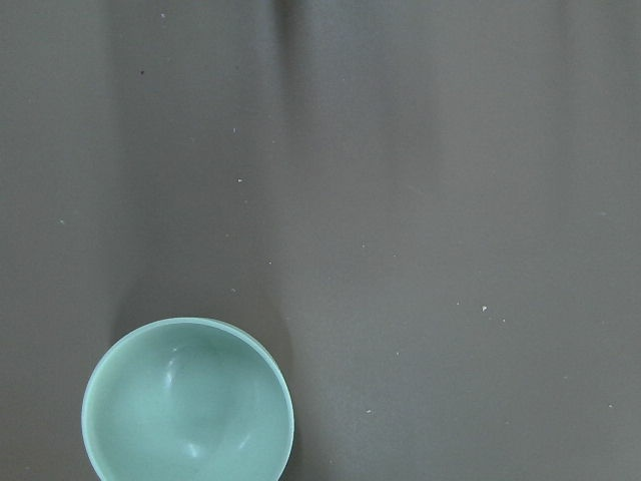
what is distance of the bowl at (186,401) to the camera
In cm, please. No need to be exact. around 34 cm
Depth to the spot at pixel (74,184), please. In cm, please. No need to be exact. around 34 cm
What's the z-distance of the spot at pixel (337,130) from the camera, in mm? around 337 mm
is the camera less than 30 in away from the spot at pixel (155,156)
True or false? true
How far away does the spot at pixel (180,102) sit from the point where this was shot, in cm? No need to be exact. around 34 cm
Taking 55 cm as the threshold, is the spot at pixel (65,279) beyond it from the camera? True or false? false
